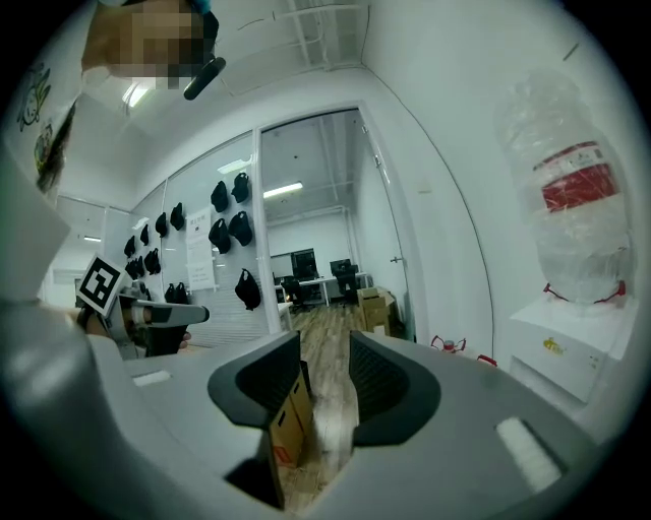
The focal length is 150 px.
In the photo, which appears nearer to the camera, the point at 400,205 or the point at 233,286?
the point at 400,205

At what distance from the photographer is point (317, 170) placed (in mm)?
3367

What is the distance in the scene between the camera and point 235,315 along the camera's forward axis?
3.190 feet

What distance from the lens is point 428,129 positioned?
0.646 meters

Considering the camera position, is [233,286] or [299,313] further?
[299,313]

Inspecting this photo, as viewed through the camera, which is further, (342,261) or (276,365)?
(342,261)

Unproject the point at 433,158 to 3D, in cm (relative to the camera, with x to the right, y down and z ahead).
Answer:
(64.8, -58.3, 71.1)

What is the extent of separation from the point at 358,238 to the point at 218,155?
3499 mm

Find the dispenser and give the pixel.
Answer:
(570, 359)

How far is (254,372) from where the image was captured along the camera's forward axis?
62 mm

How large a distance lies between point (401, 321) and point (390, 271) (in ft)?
2.389

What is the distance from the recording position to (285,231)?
4.299 meters

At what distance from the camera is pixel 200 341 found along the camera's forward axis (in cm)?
101.6

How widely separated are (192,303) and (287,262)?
319.5 cm

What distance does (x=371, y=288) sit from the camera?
2.262m

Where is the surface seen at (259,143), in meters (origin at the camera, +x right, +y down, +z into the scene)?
(-0.549, -0.960, 1.076)

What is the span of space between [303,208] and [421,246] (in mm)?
3856

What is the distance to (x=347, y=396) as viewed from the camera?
3.182ft
